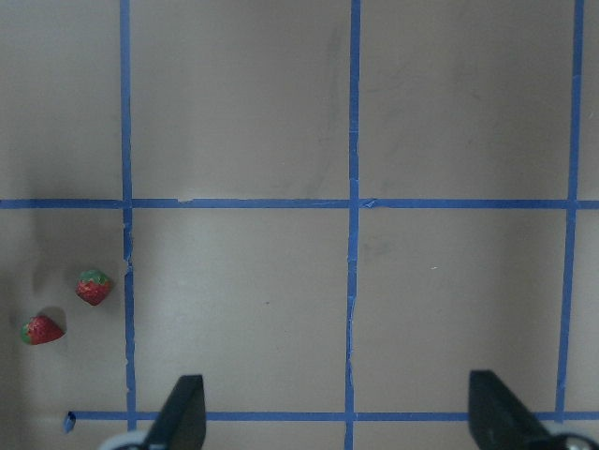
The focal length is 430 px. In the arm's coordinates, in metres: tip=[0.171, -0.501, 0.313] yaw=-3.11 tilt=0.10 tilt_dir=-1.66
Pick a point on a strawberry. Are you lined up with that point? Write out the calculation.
Strawberry: at (40, 330)
Spot straight below the gripper: (312, 277)
Offset right in the image ≈ -0.283 m
Offset up in the image ≈ -0.045 m
Image right, in the arm's axes = (cos(yaw), sin(yaw)) = (cos(-3.11), sin(-3.11)) = (-1.000, -0.032)
Image up, in the arm's axes = (-sin(yaw), cos(yaw)) = (0.032, -1.000)
Move = offset right × image right + offset up × image up = -0.283 × (-1.000, -0.032) + (-0.045) × (0.032, -1.000) = (0.282, 0.054) m
New position = tip + move = (0.171, -0.501) + (0.282, 0.054) = (0.453, -0.447) m
Distance to move = √(0.282² + 0.054²) = 0.287 m
Lined up (within 0.02 m)? 0.287 ≥ 0.02, so no
